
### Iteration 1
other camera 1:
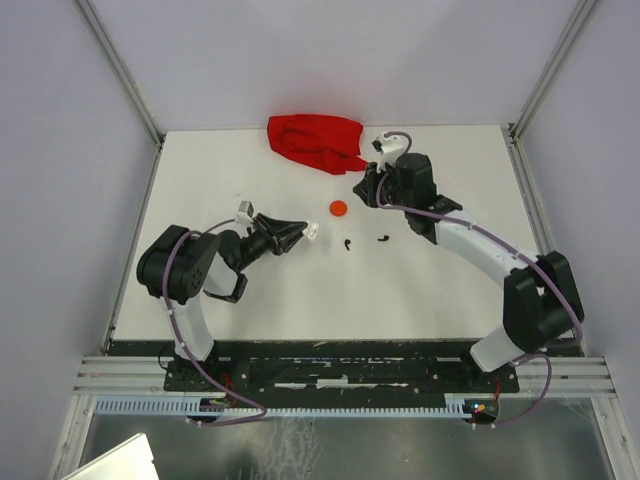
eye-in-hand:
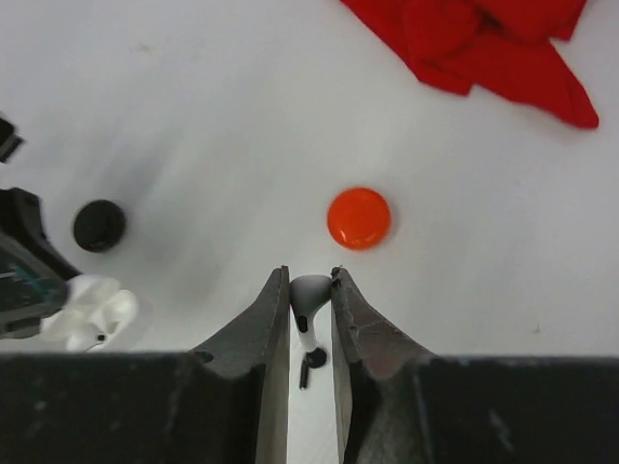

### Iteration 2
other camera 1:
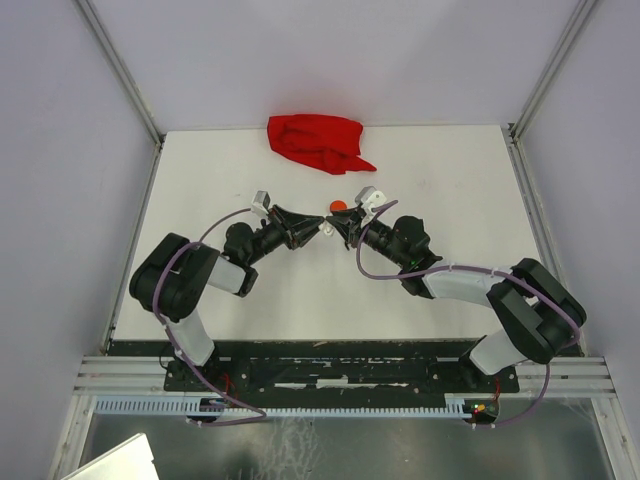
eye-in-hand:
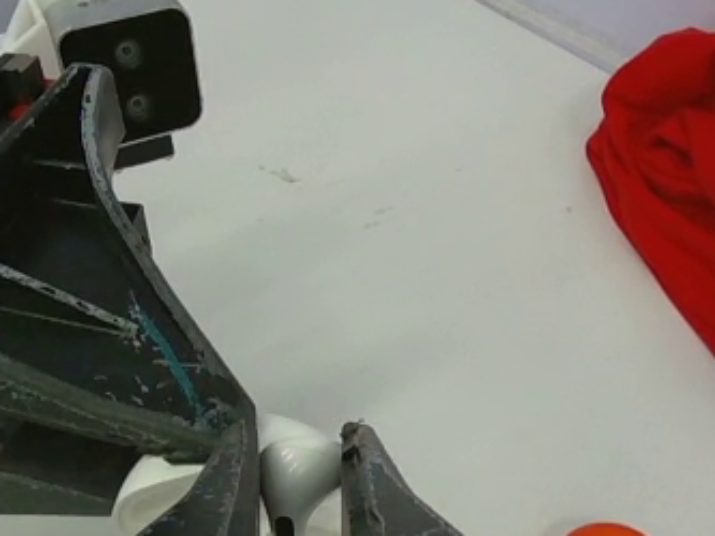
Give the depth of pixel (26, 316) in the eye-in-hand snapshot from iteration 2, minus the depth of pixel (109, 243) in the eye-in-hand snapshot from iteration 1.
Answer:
-20.9 cm.
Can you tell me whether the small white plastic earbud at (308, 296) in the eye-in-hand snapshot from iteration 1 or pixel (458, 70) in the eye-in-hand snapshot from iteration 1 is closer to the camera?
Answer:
The small white plastic earbud at (308, 296) in the eye-in-hand snapshot from iteration 1.
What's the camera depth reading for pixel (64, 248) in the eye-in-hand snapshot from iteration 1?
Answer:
40.1 cm.
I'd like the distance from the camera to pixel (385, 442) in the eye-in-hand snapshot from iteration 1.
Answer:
5.4 cm.
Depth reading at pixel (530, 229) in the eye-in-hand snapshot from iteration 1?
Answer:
29.7 cm.
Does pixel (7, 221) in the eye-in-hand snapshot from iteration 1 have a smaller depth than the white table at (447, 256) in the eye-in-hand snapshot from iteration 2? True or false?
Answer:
True.
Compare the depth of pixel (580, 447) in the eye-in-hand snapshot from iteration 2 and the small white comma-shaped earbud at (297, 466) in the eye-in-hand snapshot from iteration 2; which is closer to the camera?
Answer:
The small white comma-shaped earbud at (297, 466) in the eye-in-hand snapshot from iteration 2.
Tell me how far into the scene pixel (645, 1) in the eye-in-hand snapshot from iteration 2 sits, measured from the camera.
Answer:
59.1 cm.
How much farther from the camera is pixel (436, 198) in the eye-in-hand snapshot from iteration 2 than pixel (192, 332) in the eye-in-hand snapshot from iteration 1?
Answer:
16.5 cm.
